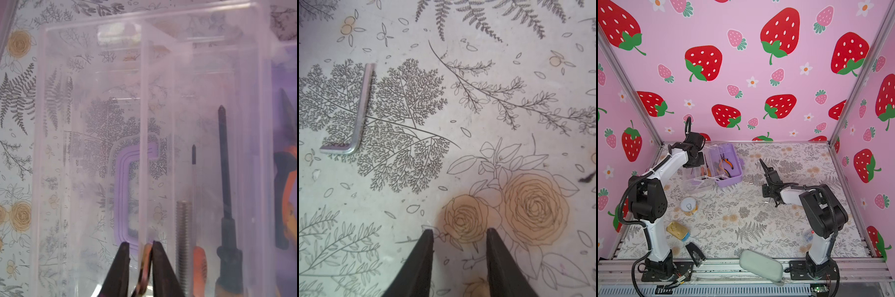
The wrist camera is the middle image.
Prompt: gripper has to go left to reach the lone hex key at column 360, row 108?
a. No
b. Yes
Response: b

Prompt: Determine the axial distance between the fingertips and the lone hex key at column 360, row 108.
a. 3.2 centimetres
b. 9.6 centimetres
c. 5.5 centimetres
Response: c

